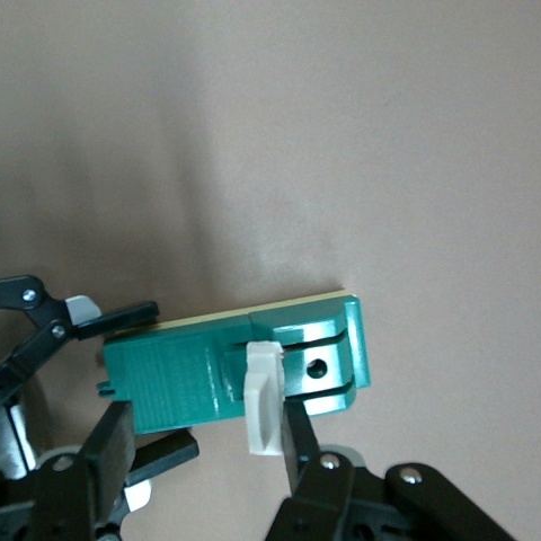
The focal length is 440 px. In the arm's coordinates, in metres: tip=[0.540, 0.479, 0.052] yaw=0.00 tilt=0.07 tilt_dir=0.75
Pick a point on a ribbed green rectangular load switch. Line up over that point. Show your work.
Ribbed green rectangular load switch: pixel (180, 369)
Going straight down, the gripper lands at: (204, 397)
Gap right in the image ≈ -0.011 m
Gap up in the image ≈ 0.013 m
Image right, in the arm's axes = (cos(yaw), sin(yaw)) = (cos(0.00), sin(0.00)) = (1.000, 0.000)
Image up, in the arm's axes = (-sin(yaw), cos(yaw)) = (0.000, 1.000)
Move = gap right · image right + gap up · image up = -0.011 · (1.000, 0.000) + 0.013 · (0.000, 1.000) = (-0.011, 0.013) m
Goal = tip + move = (0.540, 0.479) + (-0.011, 0.013) = (0.529, 0.492) m
Distance to move = √((-0.011)² + 0.013²) = 0.017 m
Lined up to begin with (within 0.02 m)? 0.017 < 0.02, so yes
